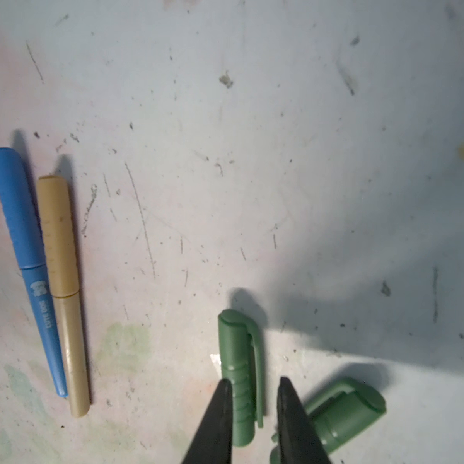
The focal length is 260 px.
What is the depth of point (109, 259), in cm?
13.6
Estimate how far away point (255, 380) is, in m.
0.119
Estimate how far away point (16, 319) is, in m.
0.180
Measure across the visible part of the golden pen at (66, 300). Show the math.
Real size ≈ 13.7 cm
Opposite edges: (50, 175), (81, 416)
Apparent size = √((81 − 50)² + (416 − 175)²) = 243 px
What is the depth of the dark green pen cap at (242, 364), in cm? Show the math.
Real size ≈ 5.9 cm
Opposite edges: (238, 312), (249, 443)
Apparent size = √((249 − 238)² + (443 − 312)²) = 131 px
Depth = focal length × real size ÷ apparent size = 260 × 5.9 ÷ 131 = 11.7 cm
